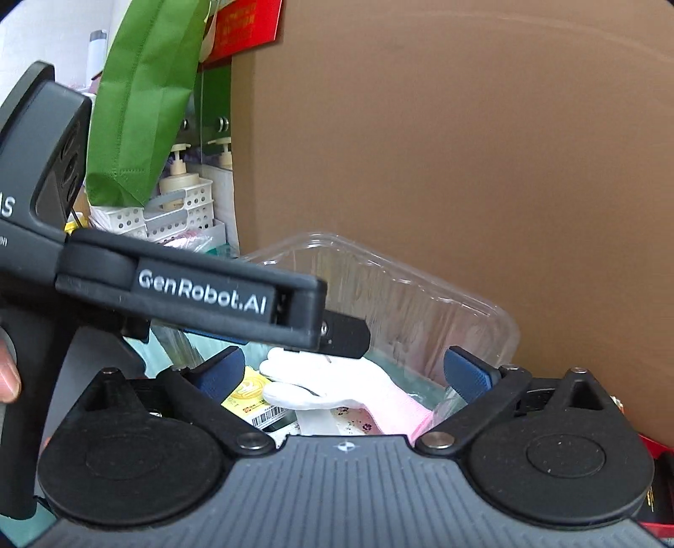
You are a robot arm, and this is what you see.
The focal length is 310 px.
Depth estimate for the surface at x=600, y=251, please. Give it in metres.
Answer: ~0.17 m
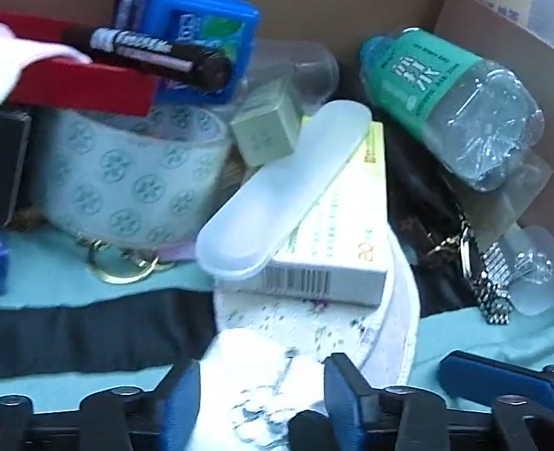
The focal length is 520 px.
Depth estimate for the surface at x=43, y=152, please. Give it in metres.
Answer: ~0.19 m
